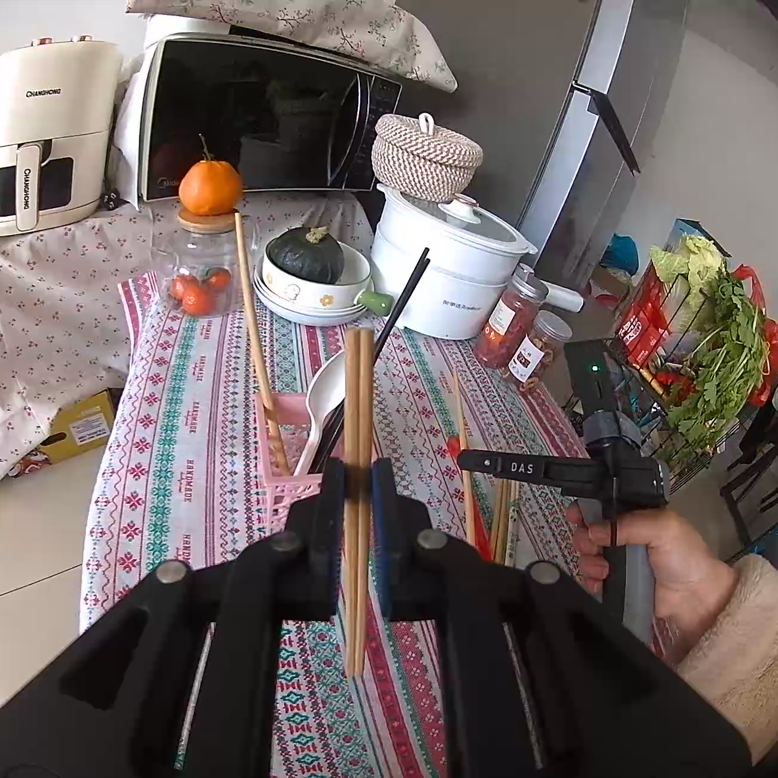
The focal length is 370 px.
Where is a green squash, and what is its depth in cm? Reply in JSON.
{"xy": [307, 252], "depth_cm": 43.8}
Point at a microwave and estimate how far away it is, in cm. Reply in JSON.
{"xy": [291, 114], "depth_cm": 46.6}
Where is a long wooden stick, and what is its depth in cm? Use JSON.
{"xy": [264, 392], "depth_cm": 24.6}
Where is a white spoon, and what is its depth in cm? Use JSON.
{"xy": [328, 387], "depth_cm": 25.7}
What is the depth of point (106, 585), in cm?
19.4
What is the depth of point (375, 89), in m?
0.502
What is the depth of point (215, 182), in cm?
36.2
